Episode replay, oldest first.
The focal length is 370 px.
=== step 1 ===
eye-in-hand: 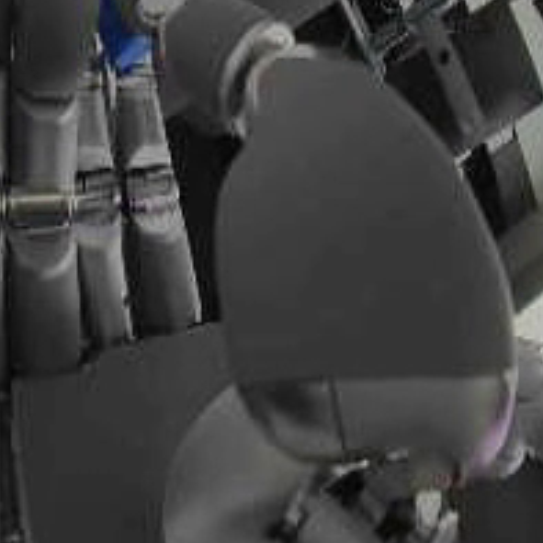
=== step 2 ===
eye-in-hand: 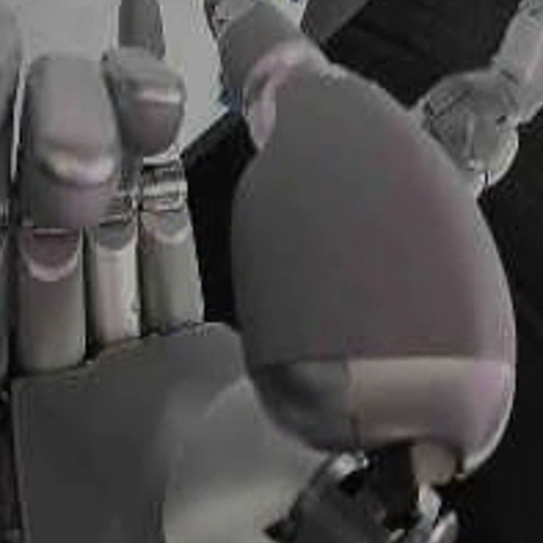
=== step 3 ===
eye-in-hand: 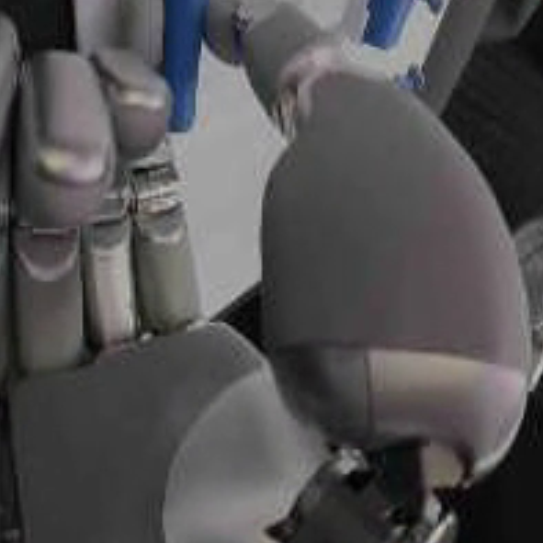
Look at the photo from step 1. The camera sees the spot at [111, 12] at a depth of 8.9 centimeters.
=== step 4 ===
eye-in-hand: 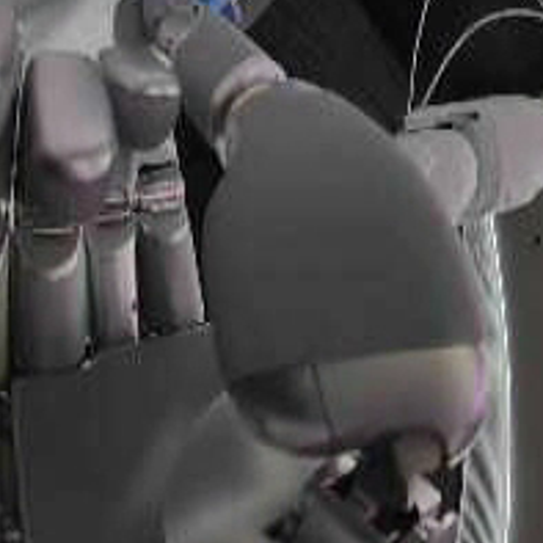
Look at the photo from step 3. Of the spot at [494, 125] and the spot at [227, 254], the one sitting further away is the spot at [494, 125].
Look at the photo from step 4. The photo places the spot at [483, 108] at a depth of 37.2 centimeters.
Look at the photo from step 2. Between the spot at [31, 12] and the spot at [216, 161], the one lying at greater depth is the spot at [216, 161].
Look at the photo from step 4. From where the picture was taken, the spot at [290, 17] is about 166.6 centimeters away.
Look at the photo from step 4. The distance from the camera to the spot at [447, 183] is 35.5 centimeters.
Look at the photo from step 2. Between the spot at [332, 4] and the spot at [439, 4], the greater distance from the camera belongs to the spot at [439, 4].
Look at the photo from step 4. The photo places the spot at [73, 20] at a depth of 11.1 centimeters.
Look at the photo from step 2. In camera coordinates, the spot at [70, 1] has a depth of 14.4 centimeters.
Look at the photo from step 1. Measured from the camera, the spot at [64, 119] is 7.7 centimeters away.
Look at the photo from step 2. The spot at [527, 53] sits 28.9 centimeters from the camera.
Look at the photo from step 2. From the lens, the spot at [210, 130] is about 42.4 centimeters away.
